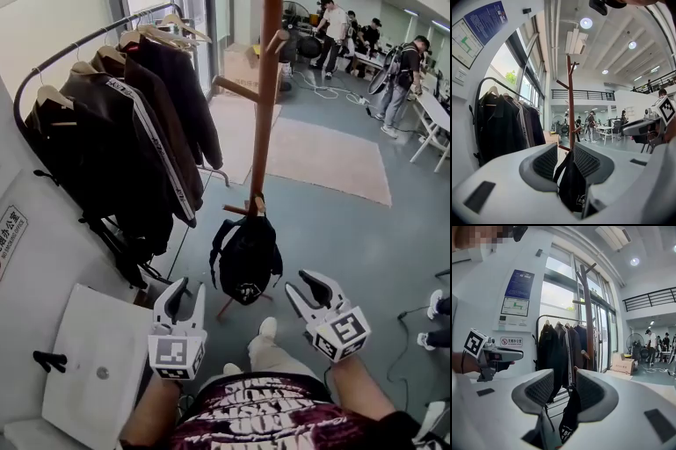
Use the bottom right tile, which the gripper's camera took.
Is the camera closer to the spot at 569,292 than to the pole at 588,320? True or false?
false
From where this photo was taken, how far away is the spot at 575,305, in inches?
I'd estimate 63.7 inches.
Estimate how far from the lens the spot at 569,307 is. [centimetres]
153.0 centimetres from the camera.
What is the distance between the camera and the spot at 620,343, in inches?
About 111.6 inches from the camera.
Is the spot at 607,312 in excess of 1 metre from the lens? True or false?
true
